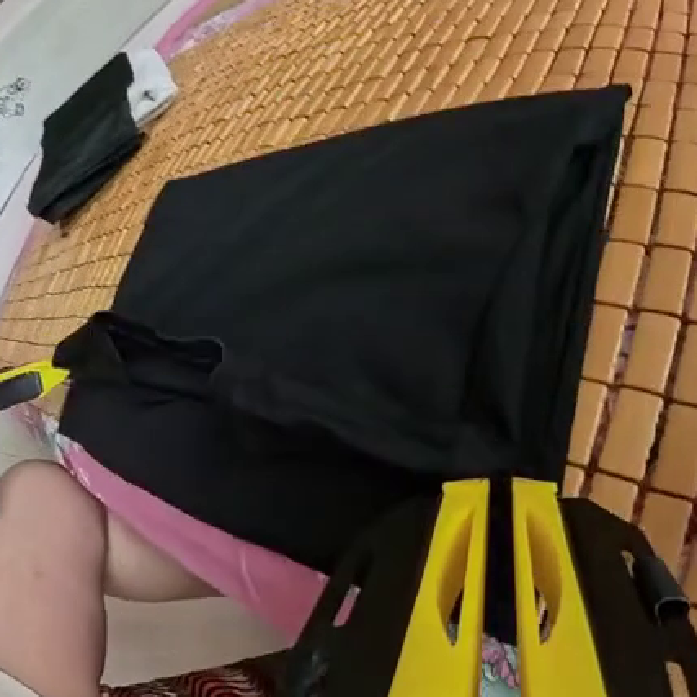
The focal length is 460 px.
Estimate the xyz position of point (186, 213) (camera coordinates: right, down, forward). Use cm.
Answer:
(-13.3, -11.2, 37.4)

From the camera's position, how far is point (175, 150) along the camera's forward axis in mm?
510

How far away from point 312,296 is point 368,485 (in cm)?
10.6

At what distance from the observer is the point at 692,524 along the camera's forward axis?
0.11m

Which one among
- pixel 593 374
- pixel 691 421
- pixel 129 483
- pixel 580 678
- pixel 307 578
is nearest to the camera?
pixel 580 678

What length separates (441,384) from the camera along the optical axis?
0.18m

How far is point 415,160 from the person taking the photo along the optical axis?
24.8 centimetres

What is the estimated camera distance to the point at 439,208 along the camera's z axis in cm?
21.9

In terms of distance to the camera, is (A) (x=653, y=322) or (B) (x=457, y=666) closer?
(B) (x=457, y=666)

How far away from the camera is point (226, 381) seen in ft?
0.81

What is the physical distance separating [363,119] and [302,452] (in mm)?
244

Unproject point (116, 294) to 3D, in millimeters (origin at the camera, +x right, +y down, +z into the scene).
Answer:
(-200, -54, 391)

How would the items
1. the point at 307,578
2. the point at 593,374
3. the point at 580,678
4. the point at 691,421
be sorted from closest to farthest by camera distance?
1. the point at 580,678
2. the point at 691,421
3. the point at 593,374
4. the point at 307,578

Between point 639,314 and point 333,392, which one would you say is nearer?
point 639,314

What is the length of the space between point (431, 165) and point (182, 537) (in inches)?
9.89

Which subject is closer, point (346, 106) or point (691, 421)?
point (691, 421)

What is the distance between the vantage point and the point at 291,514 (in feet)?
0.64

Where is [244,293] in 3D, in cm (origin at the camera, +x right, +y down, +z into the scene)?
(-6.1, -3.3, 27.7)

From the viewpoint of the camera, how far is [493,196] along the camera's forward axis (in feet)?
0.67

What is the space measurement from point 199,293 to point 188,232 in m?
0.08

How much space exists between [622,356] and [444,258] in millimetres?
89

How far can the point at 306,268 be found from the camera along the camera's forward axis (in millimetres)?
255

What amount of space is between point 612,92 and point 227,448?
10.26 inches
